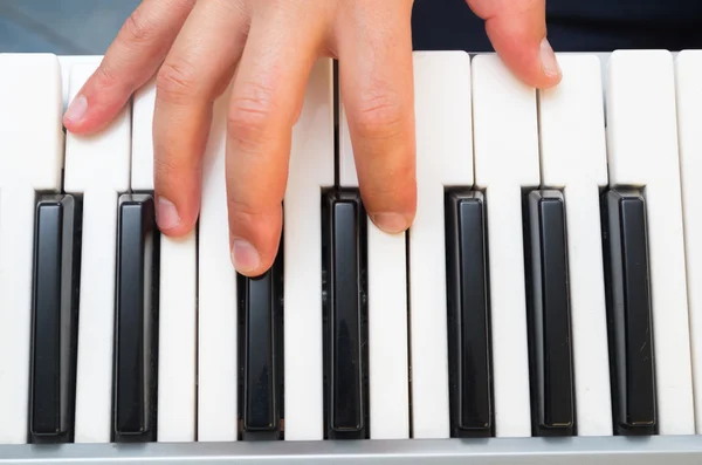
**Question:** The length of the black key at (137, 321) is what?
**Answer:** Approximately 0.085 m.

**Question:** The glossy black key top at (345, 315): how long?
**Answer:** Approximately 0.085 m.

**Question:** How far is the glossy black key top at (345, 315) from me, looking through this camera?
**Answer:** Approximately 0.330 m.

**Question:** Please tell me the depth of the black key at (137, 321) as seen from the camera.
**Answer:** Approximately 0.329 m.

